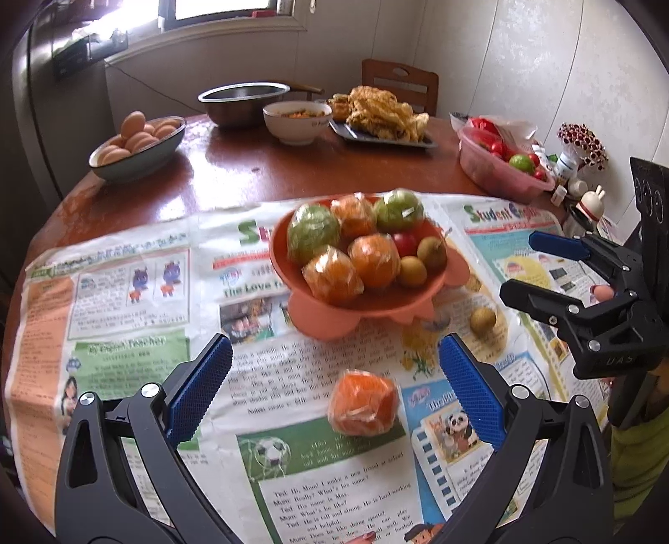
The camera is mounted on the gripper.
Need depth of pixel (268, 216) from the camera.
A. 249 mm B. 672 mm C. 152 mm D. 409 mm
A.
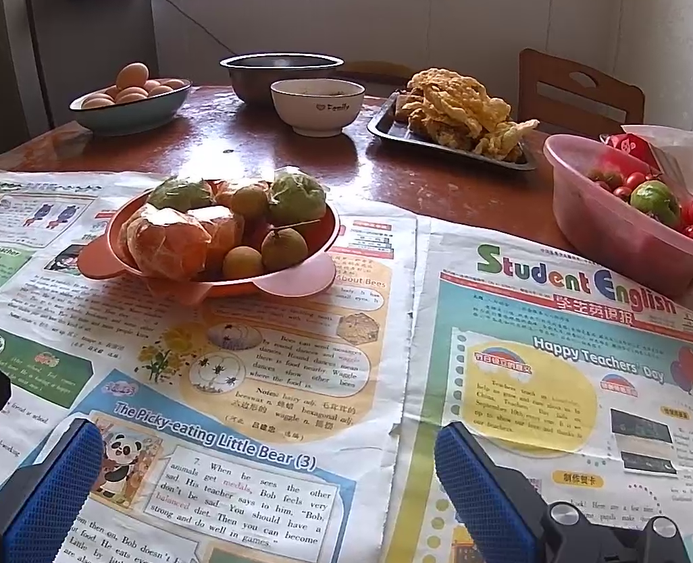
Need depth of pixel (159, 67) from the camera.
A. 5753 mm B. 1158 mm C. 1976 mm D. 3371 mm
B.
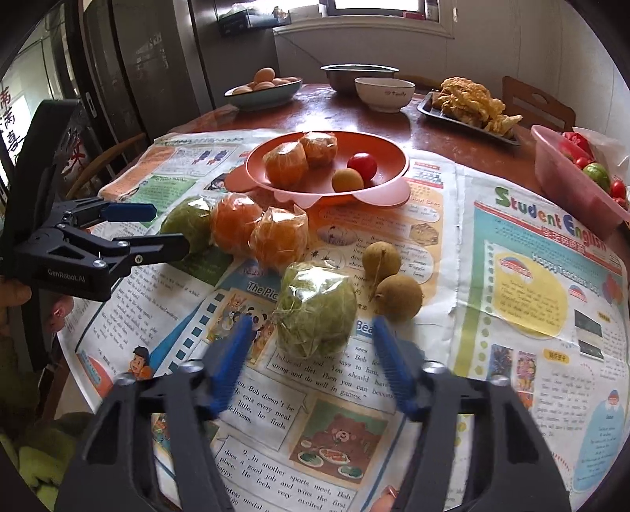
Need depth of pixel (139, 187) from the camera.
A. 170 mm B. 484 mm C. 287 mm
C.
